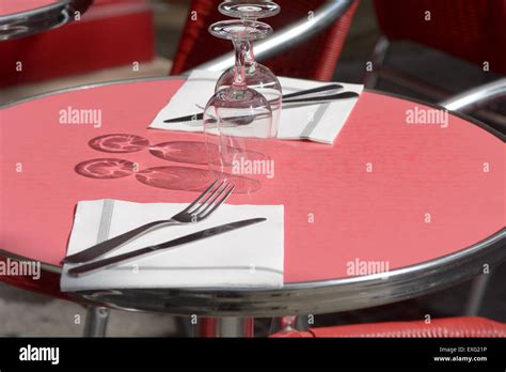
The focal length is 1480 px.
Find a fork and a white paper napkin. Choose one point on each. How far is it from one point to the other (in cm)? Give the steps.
Fork: at (176, 220), depth: about 150.6 cm
White paper napkin: at (183, 261), depth: about 143.5 cm
Difference across the image: about 3.9 cm
Depth difference = 150.6 - 143.5 = 7.1 cm
Distance = sqrt(difference across the image^2 + depth difference^2) = sqrt(3.9^2 + 7.1^2) = 8.1 cm
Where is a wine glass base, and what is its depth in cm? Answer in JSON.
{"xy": [240, 30], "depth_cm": 160.8}
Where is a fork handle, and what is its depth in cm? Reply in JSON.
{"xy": [116, 242], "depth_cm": 146.0}
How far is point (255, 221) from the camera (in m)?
1.513
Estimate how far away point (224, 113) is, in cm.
159.7
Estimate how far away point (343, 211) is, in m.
1.548
